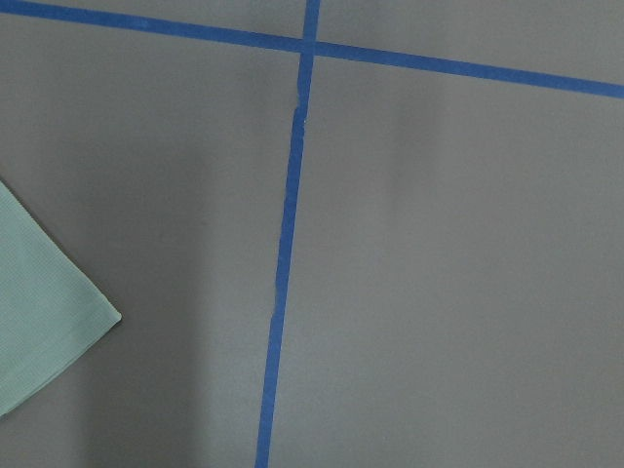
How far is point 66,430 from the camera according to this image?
1.118 feet

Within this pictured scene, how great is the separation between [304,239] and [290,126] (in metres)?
0.086

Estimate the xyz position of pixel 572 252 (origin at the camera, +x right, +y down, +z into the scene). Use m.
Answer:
(0.209, 0.016, 0.363)

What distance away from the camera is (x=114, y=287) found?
1.103 feet

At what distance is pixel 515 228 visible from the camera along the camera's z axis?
0.357m

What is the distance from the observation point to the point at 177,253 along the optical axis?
1.110ft

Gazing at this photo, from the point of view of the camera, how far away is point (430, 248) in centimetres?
35.3

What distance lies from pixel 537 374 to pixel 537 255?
0.098m

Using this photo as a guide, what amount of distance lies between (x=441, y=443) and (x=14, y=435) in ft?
1.086

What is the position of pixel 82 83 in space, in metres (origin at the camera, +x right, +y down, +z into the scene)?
(-0.166, -0.107, 0.324)

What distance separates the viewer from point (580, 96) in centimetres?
35.4

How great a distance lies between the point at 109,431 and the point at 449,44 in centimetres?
39.3

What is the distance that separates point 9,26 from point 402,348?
1.228 feet

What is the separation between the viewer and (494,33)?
0.345 meters

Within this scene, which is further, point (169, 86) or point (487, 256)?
point (487, 256)

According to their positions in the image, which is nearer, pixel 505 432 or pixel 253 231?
pixel 253 231

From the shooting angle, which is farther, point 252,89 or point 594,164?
point 594,164

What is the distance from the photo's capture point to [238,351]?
1.139 feet

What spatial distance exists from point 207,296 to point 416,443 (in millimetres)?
205

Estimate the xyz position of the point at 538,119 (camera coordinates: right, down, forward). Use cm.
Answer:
(17.6, -8.9, 35.2)

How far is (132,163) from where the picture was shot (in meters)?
0.331
